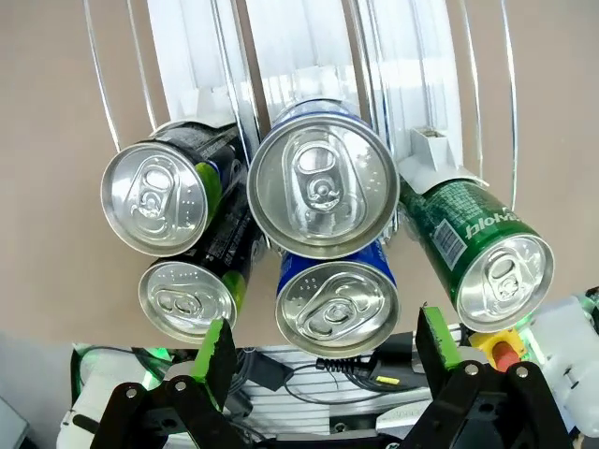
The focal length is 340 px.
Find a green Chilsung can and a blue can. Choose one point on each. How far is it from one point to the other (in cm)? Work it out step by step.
Green Chilsung can: pixel (491, 262), depth ≈ 12.2 cm
Blue can: pixel (338, 306), depth ≈ 13.1 cm
Gap across the image ≈ 6.5 cm
Depth gap = 13.1 - 12.2 = 0.9 cm
Straight-line distance = sqrt(gap across the image^2 + depth gap^2) = sqrt(6.5^2 + 0.9^2) = 6.6 cm
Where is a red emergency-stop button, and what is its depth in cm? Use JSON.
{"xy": [504, 354], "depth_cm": 40.5}
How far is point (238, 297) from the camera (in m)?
0.160
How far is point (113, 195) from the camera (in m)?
0.135
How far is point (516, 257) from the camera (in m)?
0.121
